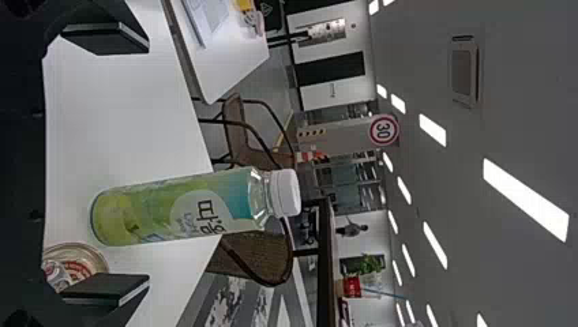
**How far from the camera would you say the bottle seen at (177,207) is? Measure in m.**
0.24 metres

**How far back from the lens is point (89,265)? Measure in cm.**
23 centimetres

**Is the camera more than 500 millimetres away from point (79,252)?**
no

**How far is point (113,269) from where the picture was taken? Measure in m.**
0.28 metres

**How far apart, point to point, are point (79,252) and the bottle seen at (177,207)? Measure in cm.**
8 centimetres

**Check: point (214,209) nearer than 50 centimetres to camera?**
yes

